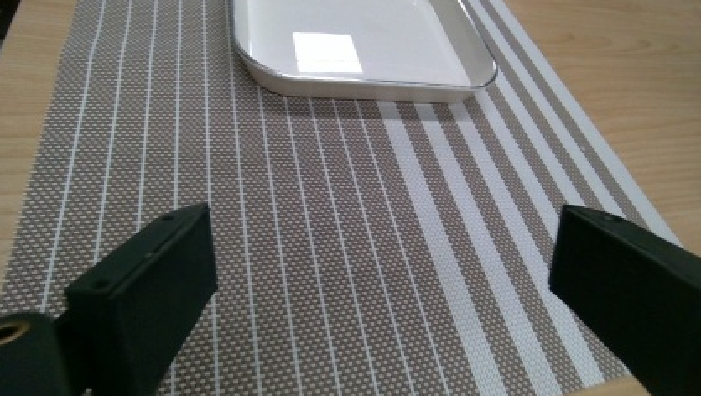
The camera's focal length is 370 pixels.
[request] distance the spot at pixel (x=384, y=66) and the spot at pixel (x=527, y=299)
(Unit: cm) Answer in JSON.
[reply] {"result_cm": 15.0}
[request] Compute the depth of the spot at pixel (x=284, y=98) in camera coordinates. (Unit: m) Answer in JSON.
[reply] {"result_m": 0.187}
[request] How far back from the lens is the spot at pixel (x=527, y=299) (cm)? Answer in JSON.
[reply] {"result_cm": 15.7}
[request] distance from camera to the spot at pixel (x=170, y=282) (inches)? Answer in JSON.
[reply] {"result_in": 2.7}
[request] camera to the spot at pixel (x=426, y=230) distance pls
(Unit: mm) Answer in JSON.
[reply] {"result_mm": 164}
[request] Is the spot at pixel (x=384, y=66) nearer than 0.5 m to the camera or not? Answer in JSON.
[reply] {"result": true}
